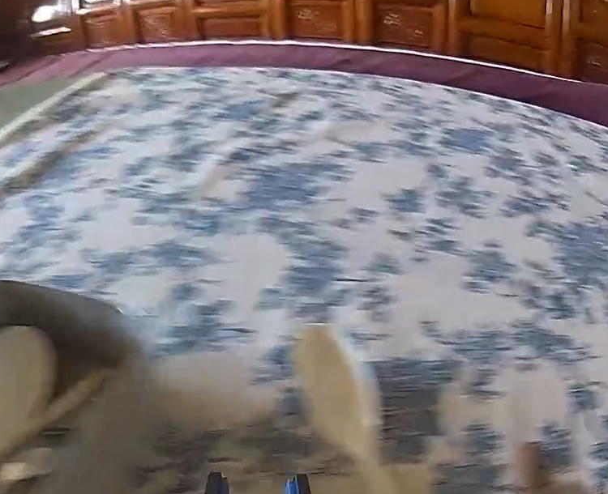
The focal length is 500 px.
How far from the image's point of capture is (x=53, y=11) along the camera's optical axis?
1.472m

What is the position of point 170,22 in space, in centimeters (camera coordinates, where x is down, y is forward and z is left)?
(-68.9, 134.8, 36.7)

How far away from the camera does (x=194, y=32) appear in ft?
4.381

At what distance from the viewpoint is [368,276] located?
297mm

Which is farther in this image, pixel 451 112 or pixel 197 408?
pixel 451 112

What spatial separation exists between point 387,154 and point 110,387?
0.977ft

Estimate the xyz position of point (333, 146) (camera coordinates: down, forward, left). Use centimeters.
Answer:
(-9.1, 43.9, -2.7)

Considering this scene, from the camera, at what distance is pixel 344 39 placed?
1.202 meters

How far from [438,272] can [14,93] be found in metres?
0.785

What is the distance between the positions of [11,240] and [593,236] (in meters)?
0.453

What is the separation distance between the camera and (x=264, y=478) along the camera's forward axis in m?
0.195

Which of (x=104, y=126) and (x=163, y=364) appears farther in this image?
(x=104, y=126)

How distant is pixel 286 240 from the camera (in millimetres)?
328

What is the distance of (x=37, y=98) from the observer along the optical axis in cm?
68.3

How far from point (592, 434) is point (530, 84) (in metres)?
0.932

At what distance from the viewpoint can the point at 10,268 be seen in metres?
0.329

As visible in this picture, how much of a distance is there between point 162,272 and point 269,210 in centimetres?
9.2

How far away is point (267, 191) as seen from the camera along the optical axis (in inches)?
14.93

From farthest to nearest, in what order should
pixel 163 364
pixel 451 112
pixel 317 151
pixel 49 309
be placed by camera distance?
pixel 451 112, pixel 317 151, pixel 163 364, pixel 49 309

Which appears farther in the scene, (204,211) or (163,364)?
(204,211)

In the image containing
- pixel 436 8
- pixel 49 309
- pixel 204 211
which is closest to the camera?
pixel 49 309

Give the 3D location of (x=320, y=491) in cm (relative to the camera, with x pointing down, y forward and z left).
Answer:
(10.0, 18.9, -0.8)

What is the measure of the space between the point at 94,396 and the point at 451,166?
32.7 cm
